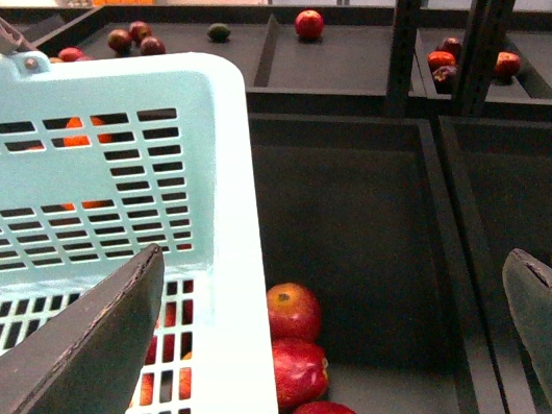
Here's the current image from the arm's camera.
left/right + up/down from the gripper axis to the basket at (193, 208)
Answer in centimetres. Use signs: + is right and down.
-9.2, 12.1
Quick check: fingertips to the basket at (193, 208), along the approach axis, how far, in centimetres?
19.1
